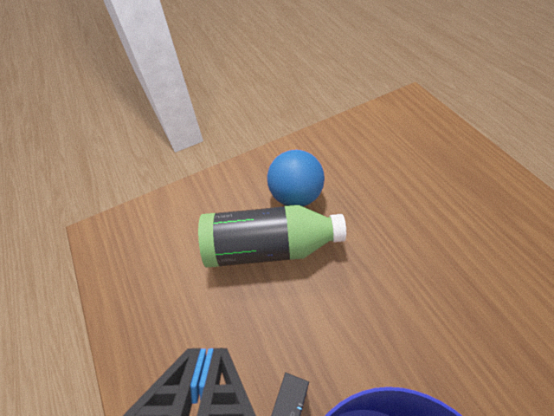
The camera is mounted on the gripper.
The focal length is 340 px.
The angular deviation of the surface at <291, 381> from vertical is 90°.
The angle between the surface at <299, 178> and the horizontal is 38°.
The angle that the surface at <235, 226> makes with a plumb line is 83°.
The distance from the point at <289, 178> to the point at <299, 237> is 7.2 centimeters.
